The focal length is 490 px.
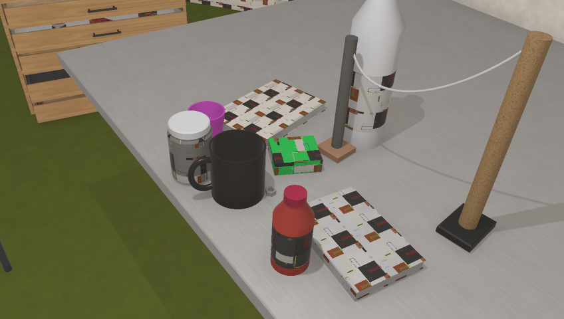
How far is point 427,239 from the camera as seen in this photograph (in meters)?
0.752

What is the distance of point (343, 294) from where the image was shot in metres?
0.665

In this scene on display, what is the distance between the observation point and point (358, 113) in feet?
2.890

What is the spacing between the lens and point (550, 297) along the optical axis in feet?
2.218

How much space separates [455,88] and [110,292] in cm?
136.5

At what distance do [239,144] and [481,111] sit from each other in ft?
1.842

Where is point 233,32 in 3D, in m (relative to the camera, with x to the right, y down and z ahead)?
(-0.132, -0.343, 1.326)

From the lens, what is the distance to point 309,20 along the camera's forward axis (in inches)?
55.62

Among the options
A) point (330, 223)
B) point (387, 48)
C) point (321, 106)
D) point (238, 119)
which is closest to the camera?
point (330, 223)

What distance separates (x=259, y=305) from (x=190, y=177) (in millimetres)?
224

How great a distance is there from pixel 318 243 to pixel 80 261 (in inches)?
57.28

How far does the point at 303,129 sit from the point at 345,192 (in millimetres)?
212

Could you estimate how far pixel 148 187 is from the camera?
2.235 meters

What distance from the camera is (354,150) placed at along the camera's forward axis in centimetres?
91.1

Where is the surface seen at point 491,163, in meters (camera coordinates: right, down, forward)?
(0.287, 0.006, 0.675)

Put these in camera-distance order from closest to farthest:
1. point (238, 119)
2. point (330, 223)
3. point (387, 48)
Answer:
1. point (330, 223)
2. point (387, 48)
3. point (238, 119)

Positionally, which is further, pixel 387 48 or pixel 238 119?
pixel 238 119

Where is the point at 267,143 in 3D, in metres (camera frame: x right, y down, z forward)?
(-0.028, -0.029, 0.915)

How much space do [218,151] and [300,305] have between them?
0.937ft

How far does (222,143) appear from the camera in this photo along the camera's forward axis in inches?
31.46

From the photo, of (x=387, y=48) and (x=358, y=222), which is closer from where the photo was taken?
(x=358, y=222)

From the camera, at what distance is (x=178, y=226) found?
2047 millimetres

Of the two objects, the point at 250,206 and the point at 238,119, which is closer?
the point at 250,206
